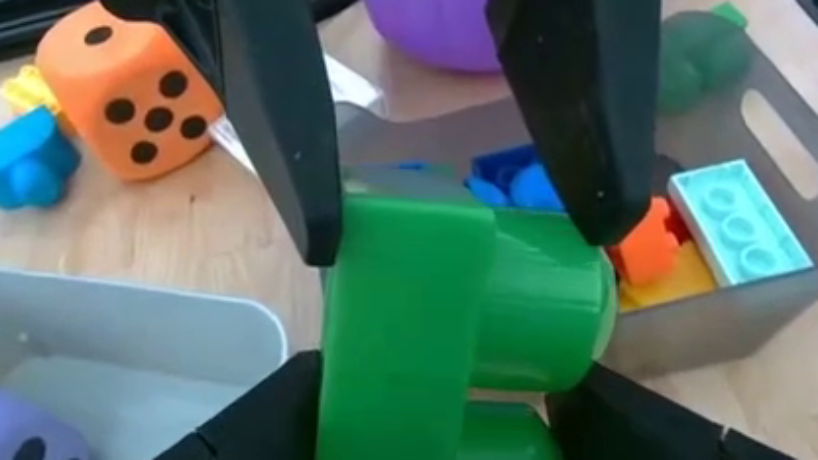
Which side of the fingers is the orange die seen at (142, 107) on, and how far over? 0.140 m left
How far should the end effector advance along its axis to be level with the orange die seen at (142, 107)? about 0.268 m
